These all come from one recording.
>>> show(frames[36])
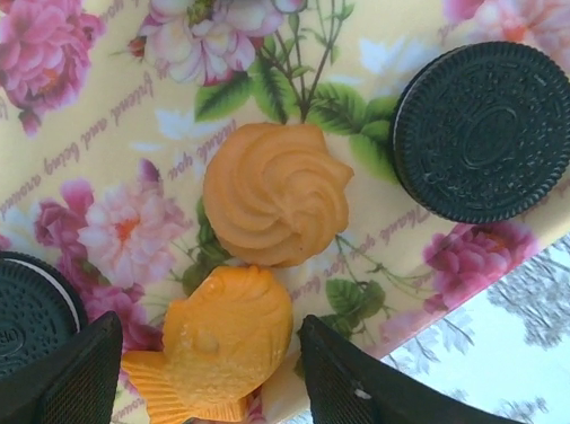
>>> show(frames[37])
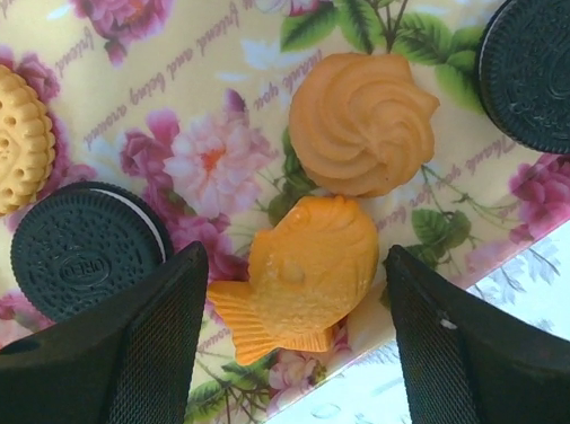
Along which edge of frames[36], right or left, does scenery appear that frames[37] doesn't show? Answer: Right
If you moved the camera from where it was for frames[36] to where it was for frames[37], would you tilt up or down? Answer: Down
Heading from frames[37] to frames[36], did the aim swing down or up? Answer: Up
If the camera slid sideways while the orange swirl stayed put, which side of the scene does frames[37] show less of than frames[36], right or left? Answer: Right
